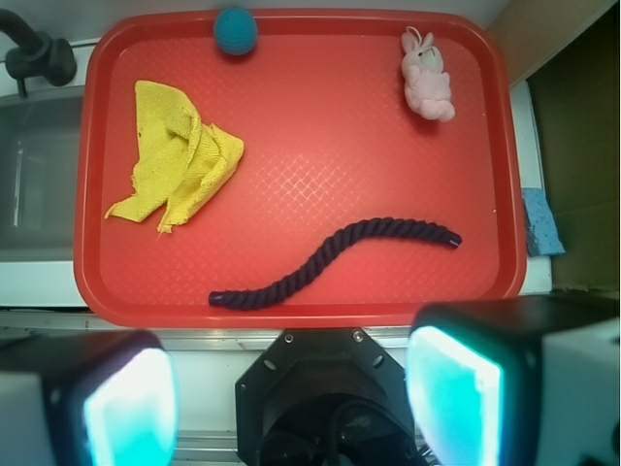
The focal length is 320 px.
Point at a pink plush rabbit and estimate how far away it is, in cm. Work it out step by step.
Pixel: (428, 79)
Edge pixels: (403, 78), (445, 71)
Size in pixels = √((445 - 403)² + (78 - 71)²) = 43 px
Real size ≈ 3.7 cm
Depth = focal length × real size / size in pixels = 320 × 3.7 / 43 = 27.5 cm
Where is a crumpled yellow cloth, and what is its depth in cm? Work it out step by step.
Pixel: (175, 164)
Edge pixels: (162, 233), (192, 104)
Size in pixels = √((192 - 162)² + (233 - 104)²) = 132 px
Real size ≈ 11.5 cm
Depth = focal length × real size / size in pixels = 320 × 11.5 / 132 = 27.9 cm
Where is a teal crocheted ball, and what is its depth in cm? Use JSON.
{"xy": [236, 29], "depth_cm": 27.7}
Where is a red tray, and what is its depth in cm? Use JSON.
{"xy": [291, 314], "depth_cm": 27.2}
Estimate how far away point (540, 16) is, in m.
0.237
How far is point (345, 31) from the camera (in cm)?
30.6
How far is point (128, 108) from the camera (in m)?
0.298
